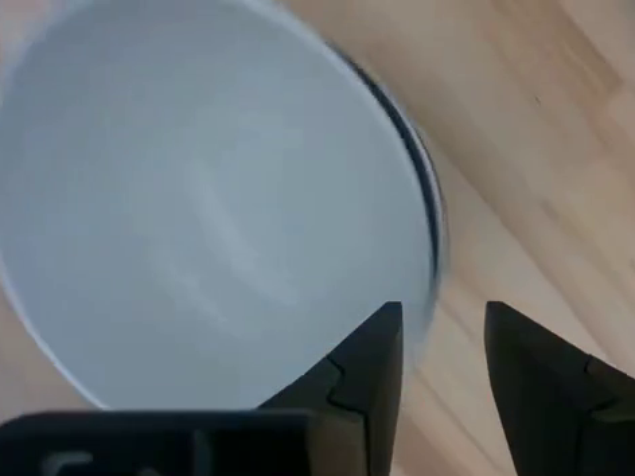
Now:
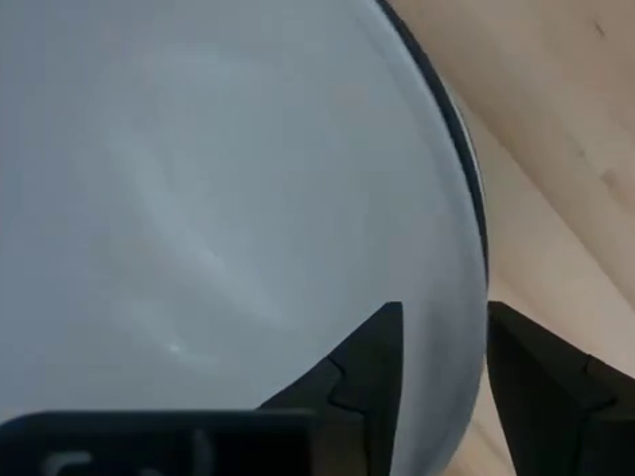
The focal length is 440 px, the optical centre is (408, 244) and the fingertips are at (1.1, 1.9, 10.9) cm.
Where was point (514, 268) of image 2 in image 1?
[473, 273]
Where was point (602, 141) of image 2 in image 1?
[541, 177]
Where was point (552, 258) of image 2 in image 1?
[505, 266]
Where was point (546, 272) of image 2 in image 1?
[499, 276]
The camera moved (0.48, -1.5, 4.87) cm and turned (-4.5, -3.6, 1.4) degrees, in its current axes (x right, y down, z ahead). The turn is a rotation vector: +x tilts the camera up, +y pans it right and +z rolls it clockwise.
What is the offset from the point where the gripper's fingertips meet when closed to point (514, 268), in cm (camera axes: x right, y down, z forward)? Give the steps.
Match in image 1: (473, 273)
Lens distortion: small
Without the rotation = (473, 273) rotated by (4.5, 3.6, -1.4) degrees = (502, 237)
Disparity in y = 237 - 268 = -31 px
Pixels from centre = 237 - 244 = -7 px
Depth = (focal length * move down - pixels from centre * move ahead) / disparity = (440 * (-1.5) - (-7) * 4.87) / (-31) = (-660 - (-34.09)) / (-31) = -625.91 / (-31) = 20.2 cm
Right of the camera = (x - centre x) * depth / focal length = (514 - 408) * 20.2 / 440 = 4.9 cm
Down from the camera = (y - centre y) * depth / focal length = (268 - 244) * 20.2 / 440 = 1.1 cm
From the fingertips = (right, down, depth) - fingertips = (4.9, 1.1, 20.2) - (1.1, 1.9, 10.9) = (3.8, -0.8, 9.3) cm
Between the fingers? no
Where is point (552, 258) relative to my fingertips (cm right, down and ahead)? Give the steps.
Match in image 1: (505, 266)
Lens distortion: small
Without the rotation = (505, 266) rotated by (4.5, 3.6, -1.4) degrees = (534, 229)
Disparity in y = 229 - 258 = -29 px
Pixels from centre = 229 - 244 = -15 px
Depth = (focal length * move down - pixels from centre * move ahead) / disparity = (440 * (-1.5) - (-15) * 4.87) / (-29) = (-660 - (-73.05)) / (-29) = -586.95 / (-29) = 20.2 cm
Right of the camera = (x - centre x) * depth / focal length = (552 - 408) * 20.2 / 440 = 6.6 cm
Down from the camera = (y - centre y) * depth / focal length = (258 - 244) * 20.2 / 440 = 0.6 cm
From the fingertips = (right, down, depth) - fingertips = (6.6, 0.6, 20.2) - (1.1, 1.9, 10.9) = (5.5, -1.3, 9.3) cm
Between the fingers? no
